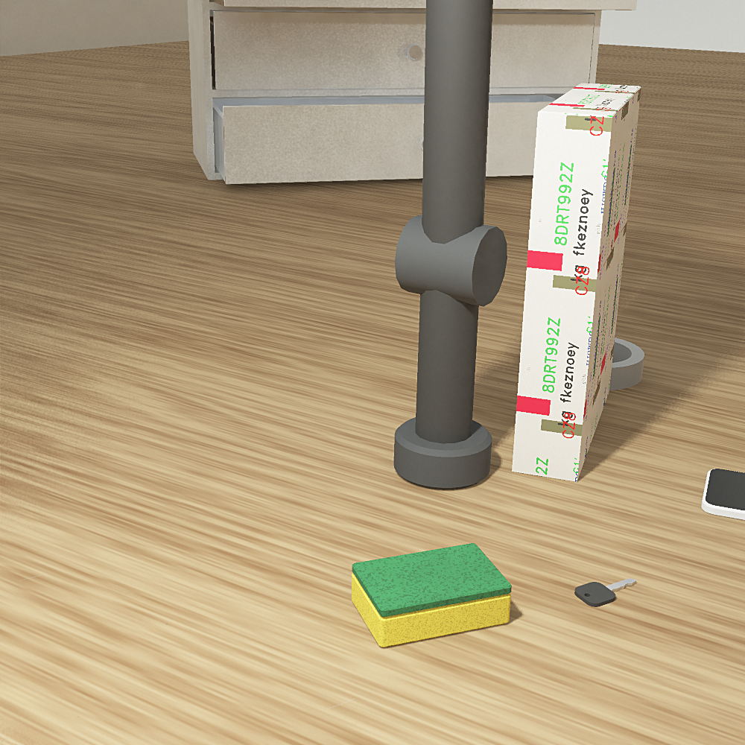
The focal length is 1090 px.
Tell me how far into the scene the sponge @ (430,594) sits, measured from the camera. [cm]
67.4 cm

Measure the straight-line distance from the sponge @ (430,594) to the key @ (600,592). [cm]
12.9 cm

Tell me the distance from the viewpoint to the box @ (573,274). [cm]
82.7 cm

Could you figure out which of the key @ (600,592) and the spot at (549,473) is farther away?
the spot at (549,473)

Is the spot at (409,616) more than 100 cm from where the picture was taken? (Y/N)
N

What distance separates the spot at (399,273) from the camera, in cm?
83.1 cm

